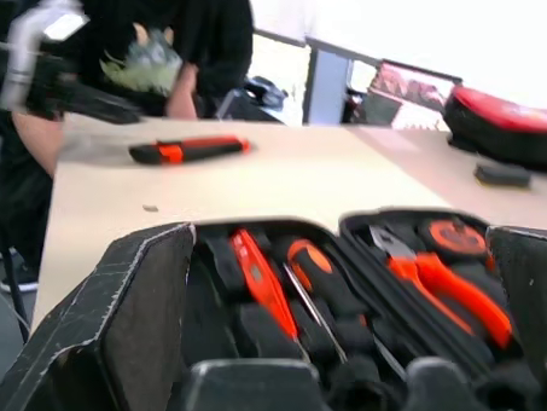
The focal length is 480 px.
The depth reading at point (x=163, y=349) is 3.1 inches.
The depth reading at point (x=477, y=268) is 13.1 inches.
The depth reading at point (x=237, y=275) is 11.9 inches.
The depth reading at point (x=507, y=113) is 26.7 inches.
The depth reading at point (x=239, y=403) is 1.9 inches.
